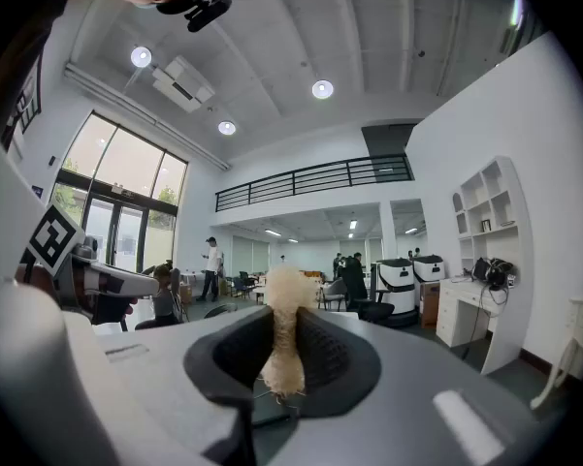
### Compared to the spot at pixel <389, 264>, how much farther from the lens is the spot at pixel <159, 243>?
4.1 ft

### Compared to the pale tuft at <282, 326>, how much farther from the lens is the spot at pixel <373, 208>?
12.6 ft

### Compute the depth of the spot at pixel <303, 166> in camera coordinates.
13.6 ft

### Judging from the image, how far is the spot at pixel <373, 208> from the pale tuft at <282, 326>?
15.1 ft

### I want to know how far the spot at pixel <247, 170> is from the camera.
16.0 ft

### From where this photo was taken, how far away is the spot at pixel <230, 288>?
16.2 ft

### i need the depth for the spot at pixel <177, 159>
12.7 ft

